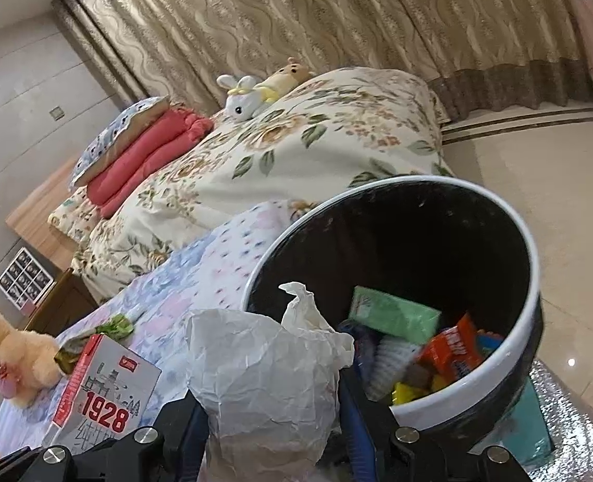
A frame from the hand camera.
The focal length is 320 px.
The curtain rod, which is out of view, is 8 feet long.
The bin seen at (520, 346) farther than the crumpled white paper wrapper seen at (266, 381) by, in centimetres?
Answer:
Just about 3.6 cm.
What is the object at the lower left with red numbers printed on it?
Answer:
It is a white and red box.
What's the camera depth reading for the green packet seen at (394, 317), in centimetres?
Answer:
The camera is 26.7 cm from the green packet seen at (394, 317).
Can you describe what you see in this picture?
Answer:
A crumpled white piece of paper is at my gripper in front of a dark bin holding colourful wrappers, with a bed, folded bedding, soft toys and curtains behind.
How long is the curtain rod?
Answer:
The curtain rod is 8 feet long.
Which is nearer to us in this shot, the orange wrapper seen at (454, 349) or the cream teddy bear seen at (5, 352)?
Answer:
That would be the orange wrapper.
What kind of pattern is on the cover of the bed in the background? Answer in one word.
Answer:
Floral
